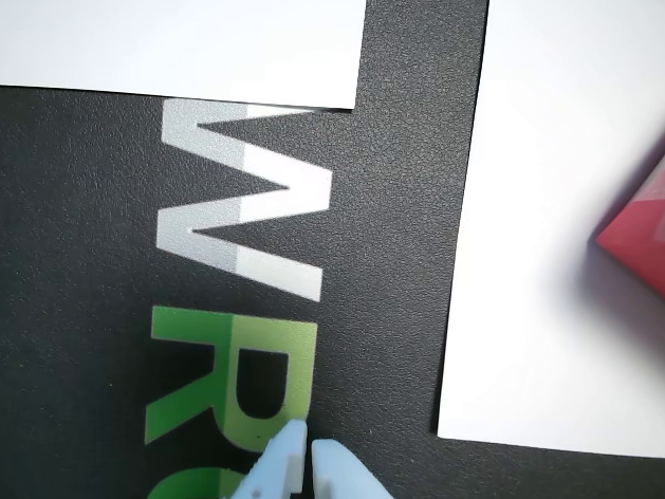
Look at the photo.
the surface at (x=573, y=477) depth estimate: 3.8 inches.
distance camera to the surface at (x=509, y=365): 3.8 inches.
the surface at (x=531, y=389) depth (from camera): 3.8 inches.
